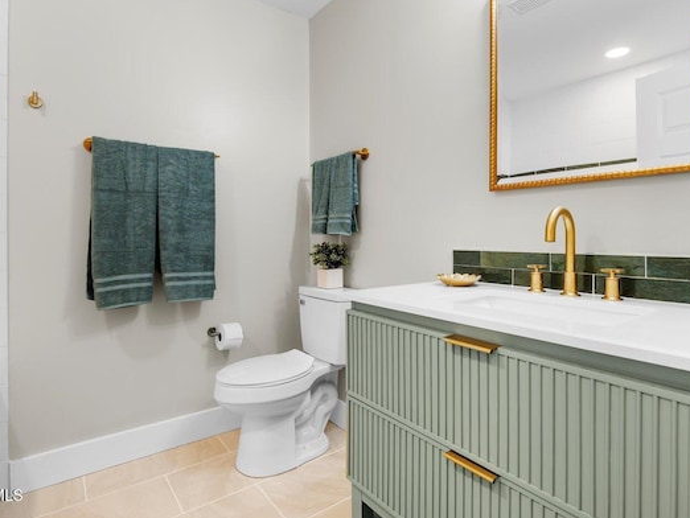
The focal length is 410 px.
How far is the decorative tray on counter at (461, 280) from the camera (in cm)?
147.8
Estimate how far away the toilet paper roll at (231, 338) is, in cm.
209.0
